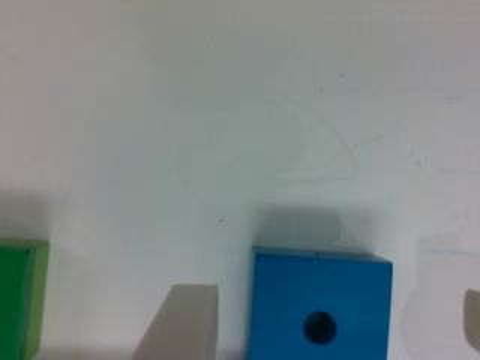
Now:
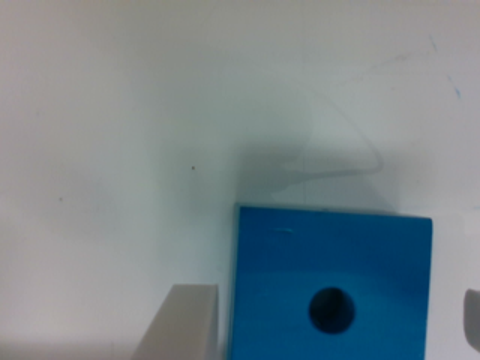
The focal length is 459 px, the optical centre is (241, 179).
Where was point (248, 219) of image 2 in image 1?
[261, 262]
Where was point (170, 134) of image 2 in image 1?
[204, 195]
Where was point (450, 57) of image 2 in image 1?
[413, 138]
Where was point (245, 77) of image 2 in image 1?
[259, 153]
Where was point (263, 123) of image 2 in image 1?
[272, 187]
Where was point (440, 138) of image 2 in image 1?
[405, 199]
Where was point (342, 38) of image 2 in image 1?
[331, 124]
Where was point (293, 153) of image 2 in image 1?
[294, 210]
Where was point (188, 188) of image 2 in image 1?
[217, 235]
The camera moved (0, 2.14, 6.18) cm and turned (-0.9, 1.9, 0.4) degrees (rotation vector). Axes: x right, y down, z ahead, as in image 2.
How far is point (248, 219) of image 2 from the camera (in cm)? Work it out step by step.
In image 1: (261, 262)
Lens distortion: small
With the camera's turn undone = (261, 262) rotated by (0.9, -1.9, -0.4) degrees = (246, 254)
Disparity in y = 254 - 219 = 35 px
Pixels from centre = 254 - 179 = 75 px
Depth = (focal length × move down - pixels from centre × move ahead) / disparity = (459 × 2.14 - 75 × 6.18) / 35 = (982.26 - 463.5) / 35 = 518.76 / 35 = 14.8 cm
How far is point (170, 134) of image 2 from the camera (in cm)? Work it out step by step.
In image 1: (204, 195)
Lens distortion: small
With the camera's turn undone = (204, 195) rotated by (0.9, -1.9, -0.4) degrees = (189, 188)
Disparity in y = 188 - 134 = 54 px
Pixels from centre = 188 - 179 = 9 px
Depth = (focal length × move down - pixels from centre × move ahead) / disparity = (459 × 2.14 - 9 × 6.18) / 54 = (982.26 - 55.62) / 54 = 926.64 / 54 = 17.2 cm
